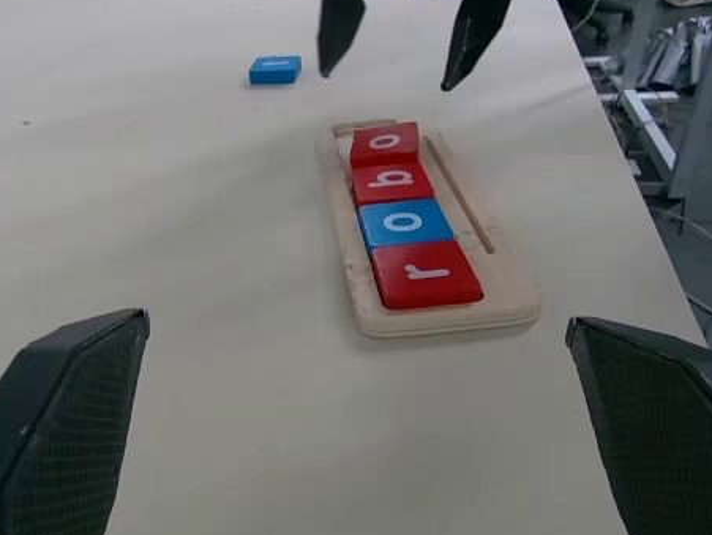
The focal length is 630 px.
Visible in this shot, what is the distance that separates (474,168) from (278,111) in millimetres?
141

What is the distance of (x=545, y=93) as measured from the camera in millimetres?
404

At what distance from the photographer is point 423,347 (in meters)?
0.228

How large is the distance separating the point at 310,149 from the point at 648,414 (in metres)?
0.295

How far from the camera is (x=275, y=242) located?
0.284 metres

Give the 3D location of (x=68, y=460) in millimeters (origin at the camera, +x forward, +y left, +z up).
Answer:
(67, 32, -22)

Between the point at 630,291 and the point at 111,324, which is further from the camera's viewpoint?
the point at 630,291

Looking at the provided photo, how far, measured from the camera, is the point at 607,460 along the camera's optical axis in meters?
0.094

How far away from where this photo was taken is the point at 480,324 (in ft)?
0.760

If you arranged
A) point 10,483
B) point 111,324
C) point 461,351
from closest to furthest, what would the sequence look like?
point 10,483, point 111,324, point 461,351

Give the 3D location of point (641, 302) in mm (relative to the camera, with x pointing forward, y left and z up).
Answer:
(241, -107, -13)

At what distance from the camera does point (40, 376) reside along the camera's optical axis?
0.067 metres

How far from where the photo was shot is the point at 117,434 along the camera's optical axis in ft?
0.276

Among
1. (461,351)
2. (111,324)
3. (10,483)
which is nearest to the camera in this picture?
(10,483)

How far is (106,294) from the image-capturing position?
0.254 metres

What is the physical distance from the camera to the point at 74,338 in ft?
0.253

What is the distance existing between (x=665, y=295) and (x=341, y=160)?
6.55 inches

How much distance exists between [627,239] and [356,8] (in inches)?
6.57

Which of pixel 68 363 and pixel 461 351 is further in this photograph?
pixel 461 351

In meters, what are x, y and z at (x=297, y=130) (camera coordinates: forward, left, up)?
(0.376, 0.035, 0.082)

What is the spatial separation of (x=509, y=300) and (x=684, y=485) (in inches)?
6.37

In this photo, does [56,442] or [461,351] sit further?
[461,351]
